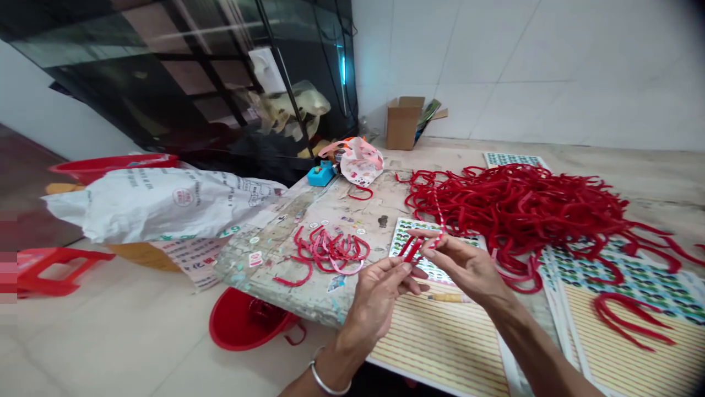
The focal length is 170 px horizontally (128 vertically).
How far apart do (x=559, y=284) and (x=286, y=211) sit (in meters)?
0.73

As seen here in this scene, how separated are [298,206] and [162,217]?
1.560ft

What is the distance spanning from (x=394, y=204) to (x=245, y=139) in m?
1.13

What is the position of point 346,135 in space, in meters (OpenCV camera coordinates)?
(-0.060, -0.481, 1.008)

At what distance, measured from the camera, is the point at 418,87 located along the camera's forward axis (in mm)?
880

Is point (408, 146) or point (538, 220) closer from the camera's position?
point (538, 220)

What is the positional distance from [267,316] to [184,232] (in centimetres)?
62.5

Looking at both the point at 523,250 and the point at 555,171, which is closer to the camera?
the point at 523,250

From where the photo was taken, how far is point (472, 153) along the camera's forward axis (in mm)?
866

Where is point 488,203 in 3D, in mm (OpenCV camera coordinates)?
(351, 24, 461)

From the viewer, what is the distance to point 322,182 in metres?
0.68

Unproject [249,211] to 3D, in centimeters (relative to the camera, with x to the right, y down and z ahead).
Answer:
(-53.0, 9.7, 86.1)

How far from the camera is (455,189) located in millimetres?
495

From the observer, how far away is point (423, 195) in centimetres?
56.6

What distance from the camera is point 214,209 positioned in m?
0.75

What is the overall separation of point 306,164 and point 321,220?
60.8 centimetres

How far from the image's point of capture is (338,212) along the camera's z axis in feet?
1.89

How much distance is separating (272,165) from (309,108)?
0.52m

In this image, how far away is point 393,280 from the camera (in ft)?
0.71

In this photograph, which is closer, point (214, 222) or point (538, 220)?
point (538, 220)

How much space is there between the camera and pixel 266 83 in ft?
1.61

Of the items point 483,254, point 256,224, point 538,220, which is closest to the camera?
point 483,254

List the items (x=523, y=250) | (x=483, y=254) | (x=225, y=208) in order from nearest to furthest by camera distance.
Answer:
(x=483, y=254) → (x=523, y=250) → (x=225, y=208)
